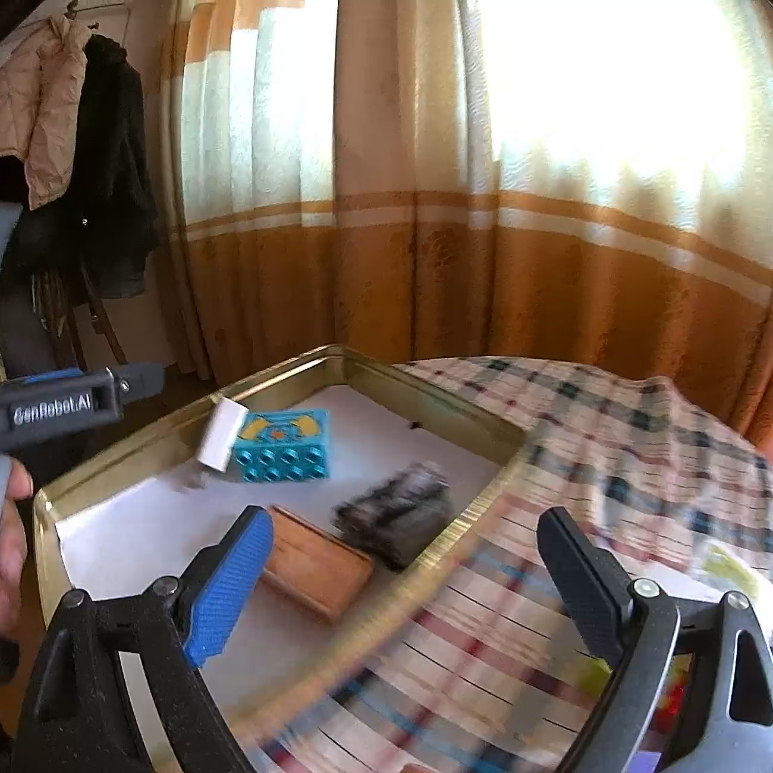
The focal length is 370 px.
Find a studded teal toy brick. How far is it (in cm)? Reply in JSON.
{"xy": [279, 446], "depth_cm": 22.3}
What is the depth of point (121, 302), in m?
1.161
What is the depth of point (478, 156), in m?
0.513
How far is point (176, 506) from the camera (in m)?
0.208
